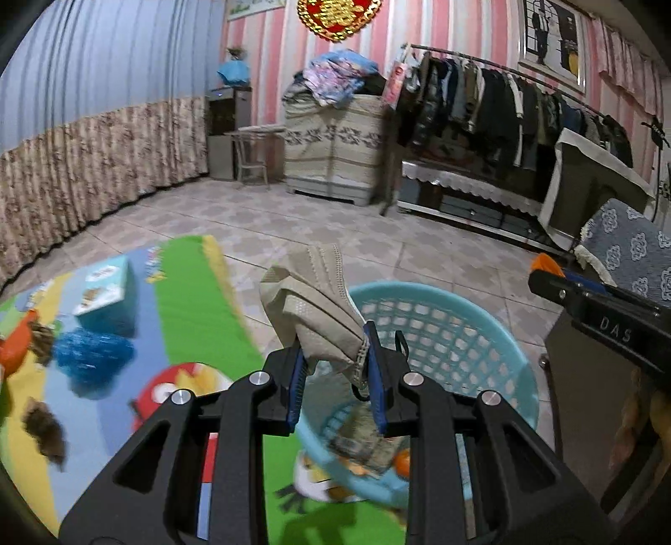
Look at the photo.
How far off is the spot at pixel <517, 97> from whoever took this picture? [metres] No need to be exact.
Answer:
1.11 m
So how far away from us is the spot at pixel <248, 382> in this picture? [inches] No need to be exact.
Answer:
3 in
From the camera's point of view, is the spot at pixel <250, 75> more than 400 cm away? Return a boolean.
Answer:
false
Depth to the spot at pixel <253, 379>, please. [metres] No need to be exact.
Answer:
0.07 m
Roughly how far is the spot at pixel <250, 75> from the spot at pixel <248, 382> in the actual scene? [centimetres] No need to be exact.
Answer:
303 cm
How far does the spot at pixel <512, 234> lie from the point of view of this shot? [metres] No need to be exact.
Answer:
1.65 m
